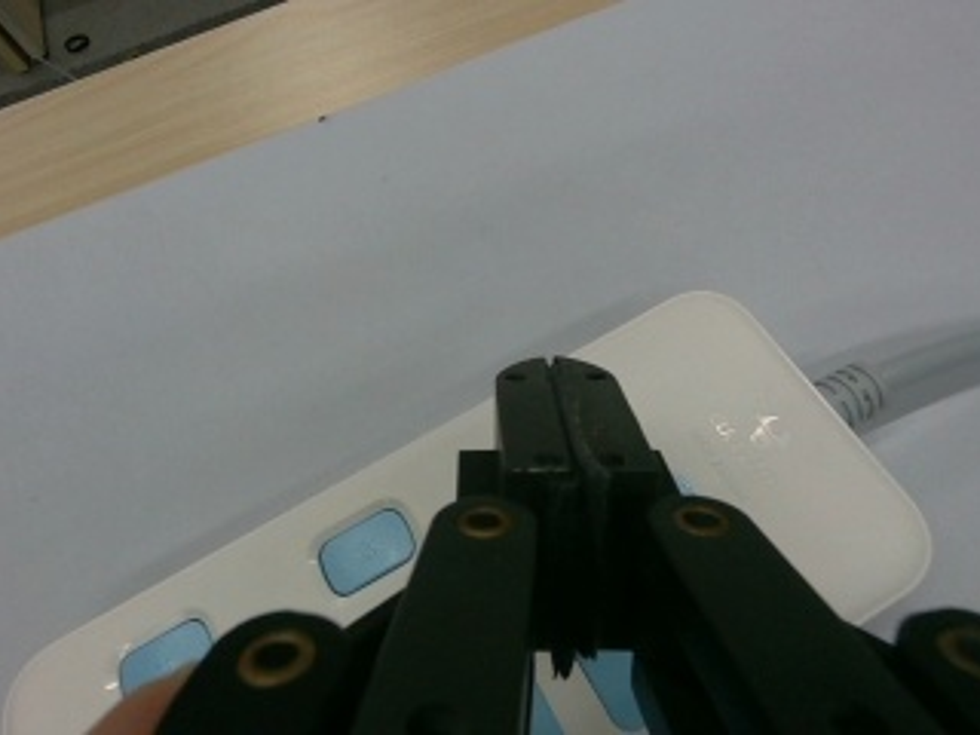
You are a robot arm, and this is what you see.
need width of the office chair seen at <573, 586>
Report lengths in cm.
not in this picture
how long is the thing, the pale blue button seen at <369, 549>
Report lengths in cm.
1.8
